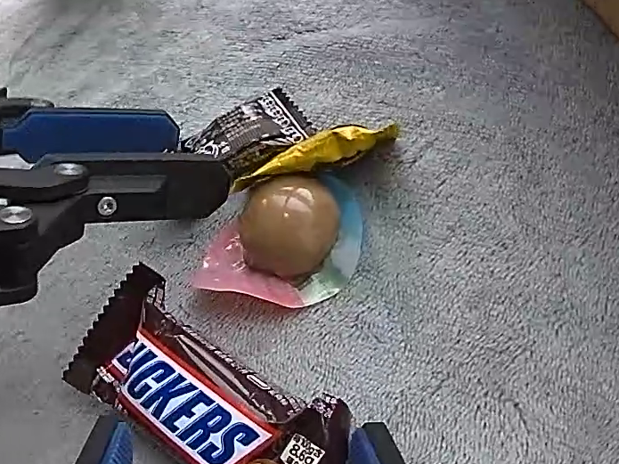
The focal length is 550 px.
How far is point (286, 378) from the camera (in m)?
0.14
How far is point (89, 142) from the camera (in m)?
0.17
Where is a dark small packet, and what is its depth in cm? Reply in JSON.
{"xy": [269, 448], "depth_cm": 12.4}
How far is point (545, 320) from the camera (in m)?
0.12
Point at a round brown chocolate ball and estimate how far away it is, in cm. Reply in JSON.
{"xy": [289, 223], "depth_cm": 13.9}
